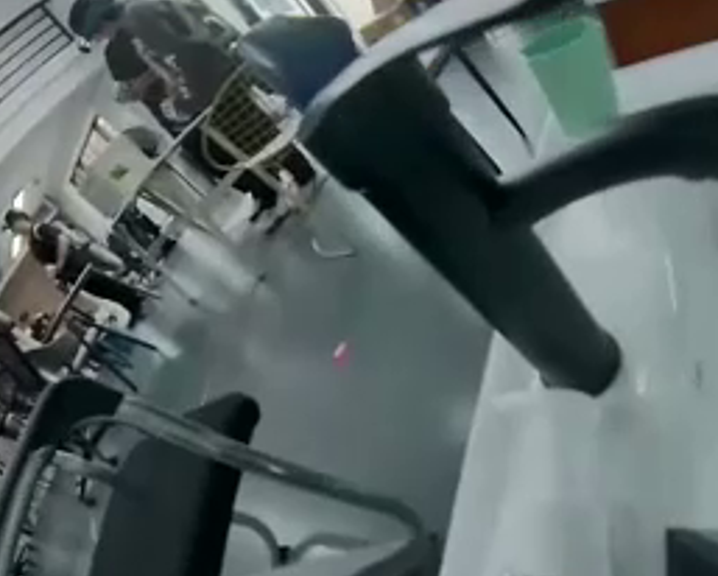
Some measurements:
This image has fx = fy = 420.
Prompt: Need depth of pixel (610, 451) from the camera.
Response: 0.5 feet

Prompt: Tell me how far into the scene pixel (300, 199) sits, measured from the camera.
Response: 8.3 feet

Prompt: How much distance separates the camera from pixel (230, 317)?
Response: 7.4 feet

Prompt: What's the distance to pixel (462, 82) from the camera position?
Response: 7.4 feet

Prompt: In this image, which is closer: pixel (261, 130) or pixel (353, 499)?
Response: Pixel (353, 499)

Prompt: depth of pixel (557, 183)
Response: 0.4 feet

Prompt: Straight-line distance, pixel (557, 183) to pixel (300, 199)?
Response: 8.1 feet

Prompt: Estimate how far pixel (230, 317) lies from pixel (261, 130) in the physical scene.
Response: 3.0 feet

